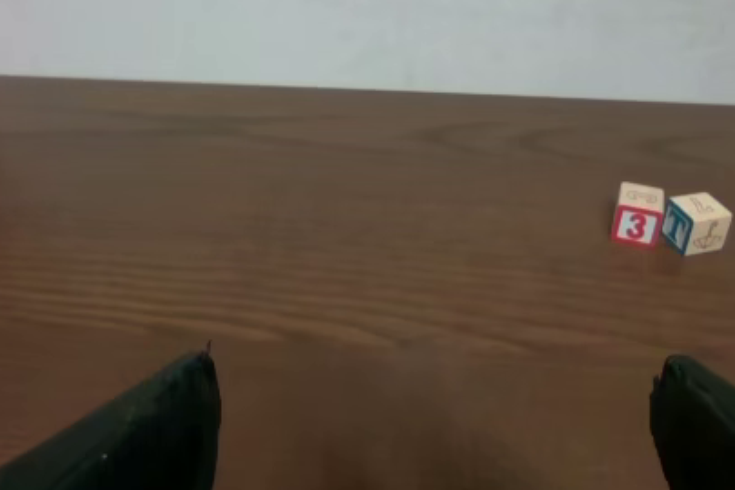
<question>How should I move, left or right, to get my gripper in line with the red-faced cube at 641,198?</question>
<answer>Right.</answer>
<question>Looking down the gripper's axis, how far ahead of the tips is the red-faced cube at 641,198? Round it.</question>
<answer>11 inches.</answer>
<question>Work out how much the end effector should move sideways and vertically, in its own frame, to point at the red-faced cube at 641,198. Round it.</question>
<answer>Right: 5 inches, down: 5 inches.</answer>
